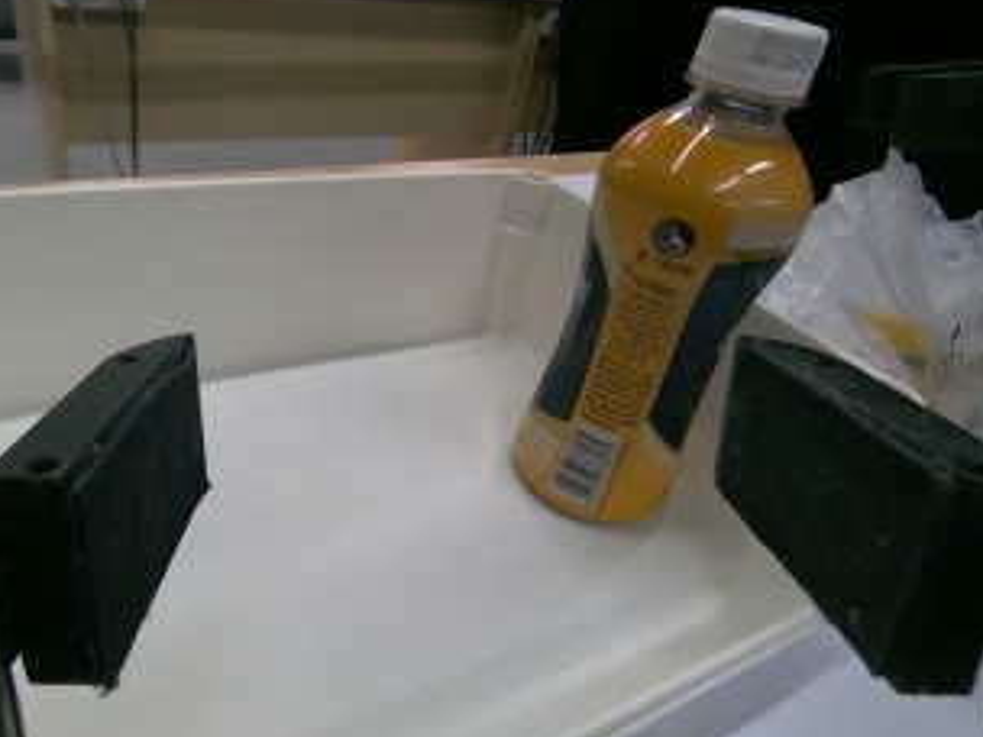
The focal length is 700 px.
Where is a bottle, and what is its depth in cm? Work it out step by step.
Location: (661, 286)
Opposite edges: (548, 505), (791, 20)
Size in pixels = √((791 − 548)² + (505 − 20)²) = 542 px
Physical size ≈ 16.5 cm
Distance = focal length × physical size / size in pixels = 700 × 16.5 / 542 = 21.3 cm
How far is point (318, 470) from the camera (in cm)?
26.2
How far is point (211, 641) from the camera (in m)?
0.200
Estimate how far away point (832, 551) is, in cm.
7.9
